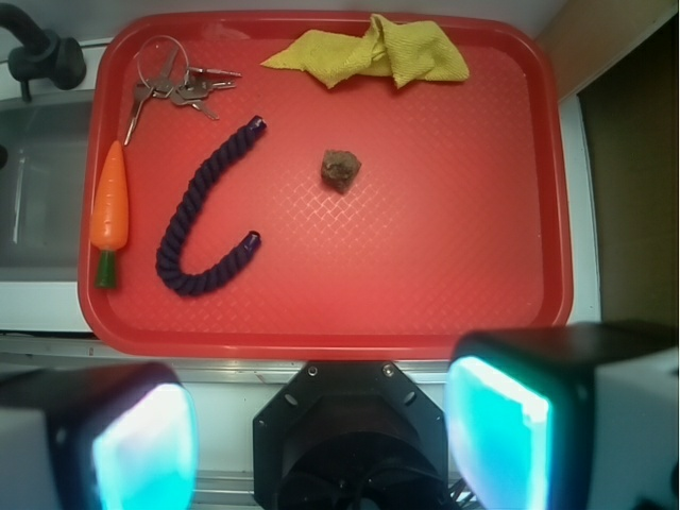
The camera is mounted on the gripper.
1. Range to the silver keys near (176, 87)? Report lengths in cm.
~29.7 centimeters
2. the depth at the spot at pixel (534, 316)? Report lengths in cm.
~28.9 centimeters
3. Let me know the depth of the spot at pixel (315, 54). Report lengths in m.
~0.296 meters
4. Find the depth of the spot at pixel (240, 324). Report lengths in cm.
~28.3 centimeters
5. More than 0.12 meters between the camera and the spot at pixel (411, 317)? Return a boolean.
true
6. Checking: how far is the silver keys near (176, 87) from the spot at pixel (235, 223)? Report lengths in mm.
~132 millimeters
